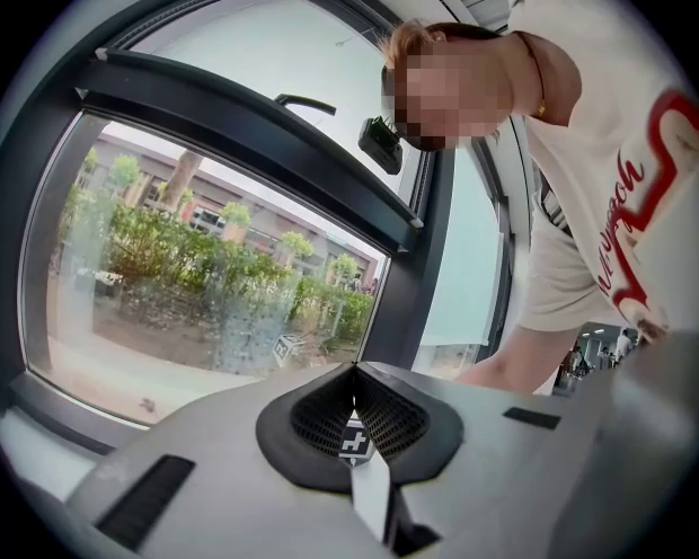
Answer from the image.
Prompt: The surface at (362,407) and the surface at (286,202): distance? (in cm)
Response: About 35.8 cm.

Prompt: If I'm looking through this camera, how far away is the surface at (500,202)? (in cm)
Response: About 167.0 cm.

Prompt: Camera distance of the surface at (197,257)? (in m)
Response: About 0.256 m.

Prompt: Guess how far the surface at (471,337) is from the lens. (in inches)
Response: About 44.4 in.

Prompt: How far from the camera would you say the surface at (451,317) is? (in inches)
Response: About 31.9 in.

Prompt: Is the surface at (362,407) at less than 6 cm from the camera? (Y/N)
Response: N.

